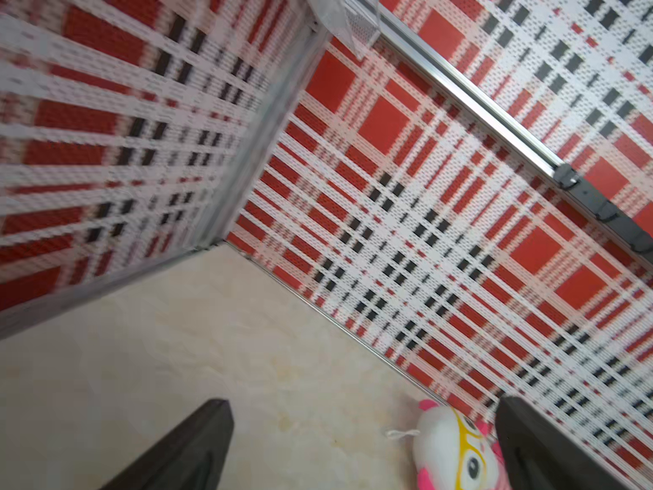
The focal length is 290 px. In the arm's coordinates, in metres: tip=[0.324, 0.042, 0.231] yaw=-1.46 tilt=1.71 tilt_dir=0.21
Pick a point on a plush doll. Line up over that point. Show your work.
Plush doll: at (461, 468)
Going straight down, the gripper lands: below the image
Error right in the image ≈ 0.264 m
Error up in the image ≈ 0.197 m
Image right, in the arm's axes = (cos(yaw), sin(yaw)) = (cos(-1.46), sin(-1.46)) = (0.111, -0.994)
Image up, in the arm's axes = (-sin(yaw), cos(yaw)) = (0.994, 0.111)
Move = error right · image right + error up · image up = 0.264 · (0.111, -0.994) + 0.197 · (0.994, 0.111) = (0.225, -0.241) m
Target = tip + move = (0.324, 0.042) + (0.225, -0.241) = (0.549, -0.199) m
Distance to move = √(0.225² + (-0.241)²) = 0.330 m
Lined up before the move (within 0.02 m)? 0.330 ≥ 0.02, so no
